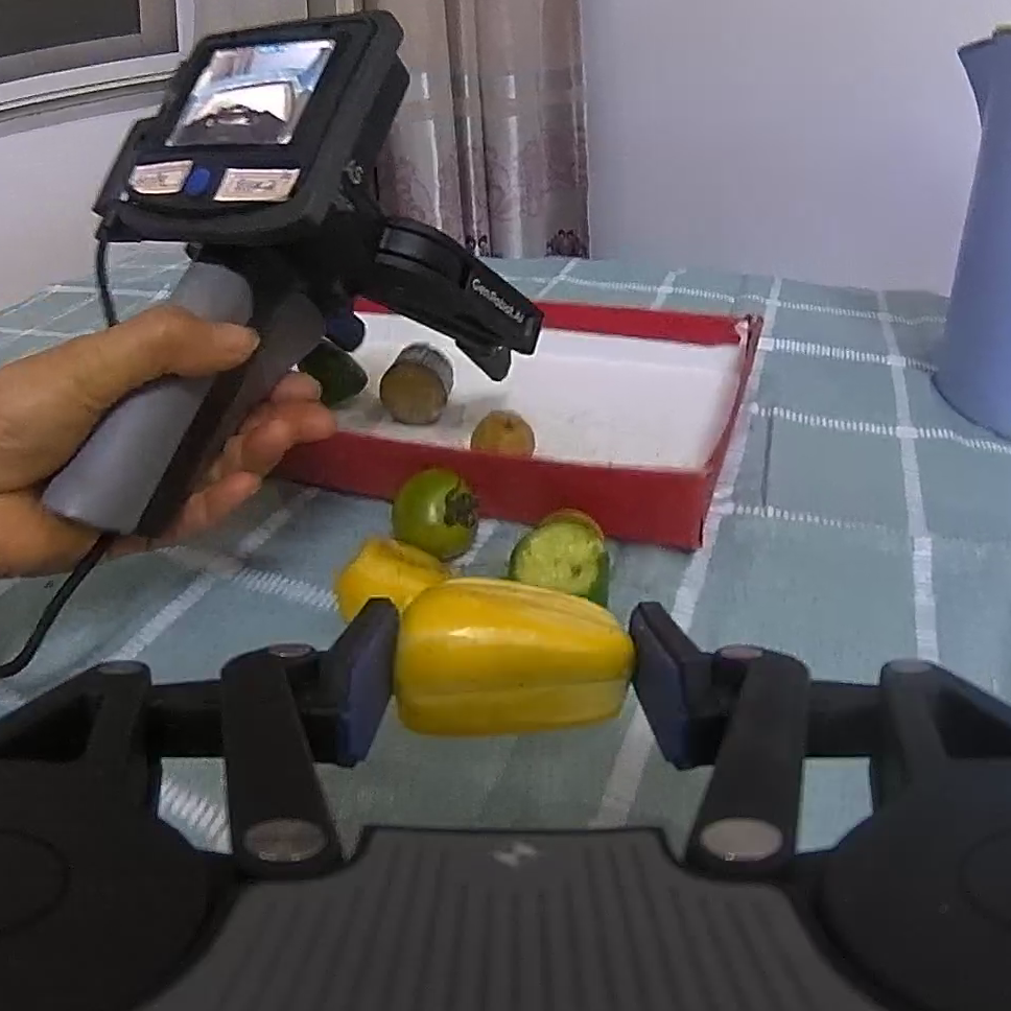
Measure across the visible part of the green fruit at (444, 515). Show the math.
Physical span ≈ 3.3 cm
Endpoints: (398, 493), (475, 530)
Apparent span = √((475 - 398)² + (530 - 493)²) = 85 px
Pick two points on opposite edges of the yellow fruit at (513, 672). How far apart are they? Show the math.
Physical span ≈ 2.6 cm
Endpoints: (513, 582), (513, 734)
Apparent span = 734 - 582 = 152 px
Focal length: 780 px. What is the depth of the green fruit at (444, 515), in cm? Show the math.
Distance from the camera = focal length × physical span / apparent span = 780 × 3.3 / 85 = 30.3 cm
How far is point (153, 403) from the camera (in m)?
0.212
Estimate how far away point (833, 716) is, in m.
0.085
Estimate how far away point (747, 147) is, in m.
1.201
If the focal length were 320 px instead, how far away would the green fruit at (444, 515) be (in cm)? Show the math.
Distance from the camera = focal length × physical span / apparent span = 320 × 3.3 / 85 = 12.4 cm
